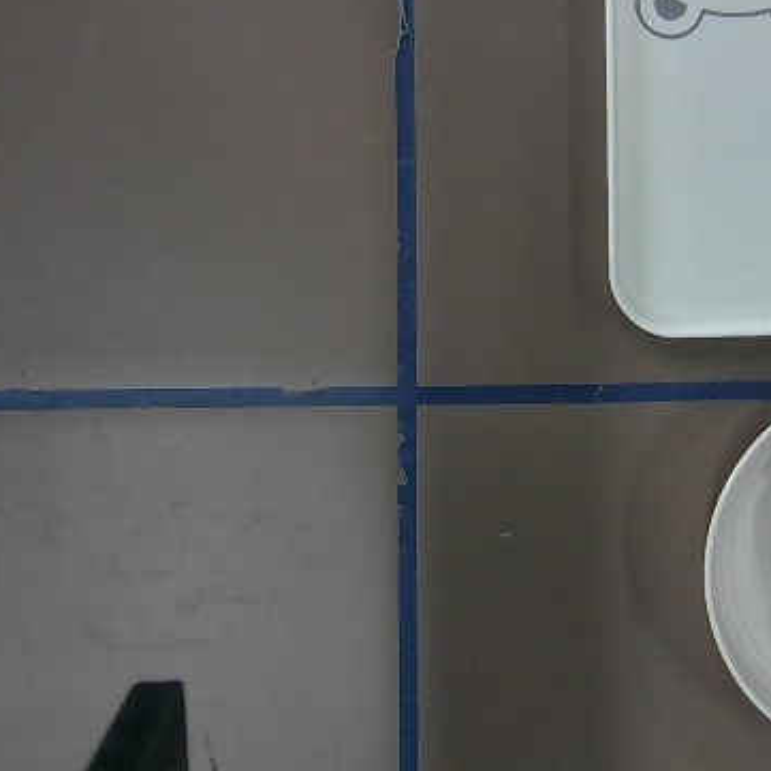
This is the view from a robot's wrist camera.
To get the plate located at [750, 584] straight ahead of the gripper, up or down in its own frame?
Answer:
down
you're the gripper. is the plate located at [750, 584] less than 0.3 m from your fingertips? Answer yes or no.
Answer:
no
